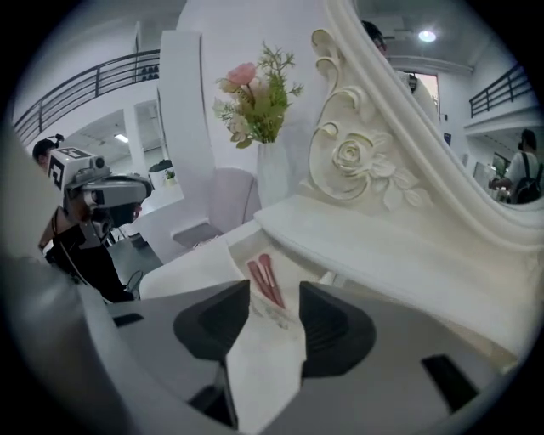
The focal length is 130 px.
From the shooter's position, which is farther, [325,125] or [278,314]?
[325,125]

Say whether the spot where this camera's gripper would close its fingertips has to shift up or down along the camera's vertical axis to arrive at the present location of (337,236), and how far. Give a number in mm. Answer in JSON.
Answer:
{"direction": "up", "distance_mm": 29}

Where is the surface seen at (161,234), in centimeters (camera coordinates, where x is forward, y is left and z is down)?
(66.2, 71.5, 10.3)

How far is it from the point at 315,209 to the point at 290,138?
19.0 centimetres

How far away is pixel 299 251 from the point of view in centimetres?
15.5

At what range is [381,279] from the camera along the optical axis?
9.9 cm

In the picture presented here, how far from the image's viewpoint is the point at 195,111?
54.9 centimetres

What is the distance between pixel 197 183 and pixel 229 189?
0.32 meters

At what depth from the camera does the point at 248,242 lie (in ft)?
0.71

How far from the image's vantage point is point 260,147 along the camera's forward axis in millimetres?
244

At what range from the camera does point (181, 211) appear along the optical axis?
2.331ft

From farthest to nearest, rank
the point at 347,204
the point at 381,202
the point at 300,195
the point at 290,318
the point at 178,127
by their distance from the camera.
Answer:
1. the point at 178,127
2. the point at 300,195
3. the point at 347,204
4. the point at 381,202
5. the point at 290,318

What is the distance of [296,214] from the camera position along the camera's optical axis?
0.732ft

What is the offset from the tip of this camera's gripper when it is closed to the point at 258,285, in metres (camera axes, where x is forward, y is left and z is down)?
(0.075, 0.015, 0.049)

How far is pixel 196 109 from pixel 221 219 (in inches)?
26.59

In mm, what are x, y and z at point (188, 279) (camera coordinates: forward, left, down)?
(224, 177, 126)

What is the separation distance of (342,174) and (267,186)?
0.501 feet

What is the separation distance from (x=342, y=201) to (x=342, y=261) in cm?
13.0

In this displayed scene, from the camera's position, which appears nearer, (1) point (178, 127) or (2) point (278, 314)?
(2) point (278, 314)

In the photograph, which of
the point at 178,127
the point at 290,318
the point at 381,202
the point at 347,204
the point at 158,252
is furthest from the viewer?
the point at 158,252

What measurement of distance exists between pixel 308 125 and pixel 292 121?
0.148 ft

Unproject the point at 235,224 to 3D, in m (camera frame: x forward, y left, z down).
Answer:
(0.560, 0.172, 0.027)

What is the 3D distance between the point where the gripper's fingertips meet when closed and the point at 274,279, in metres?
0.10

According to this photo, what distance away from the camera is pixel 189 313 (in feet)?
0.17

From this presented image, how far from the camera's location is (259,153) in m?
0.25

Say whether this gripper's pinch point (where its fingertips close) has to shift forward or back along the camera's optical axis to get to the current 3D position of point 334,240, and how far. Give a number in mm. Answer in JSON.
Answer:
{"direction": "forward", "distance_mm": 52}

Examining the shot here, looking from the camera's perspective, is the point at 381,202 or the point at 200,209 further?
the point at 200,209
